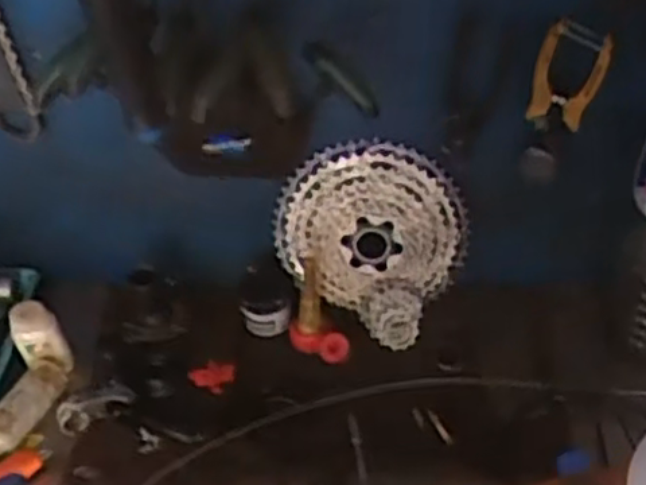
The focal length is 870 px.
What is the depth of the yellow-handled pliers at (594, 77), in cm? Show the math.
Edge pixels: (570, 20), (533, 123)
Real span across the line of sight ≈ 9.8 cm
Span in pixels = √((570 − 533)² + (123 − 20)²) = 109 px
Depth = focal length × real span / span in pixels = 870 × 9.8 / 109 = 78.2 cm
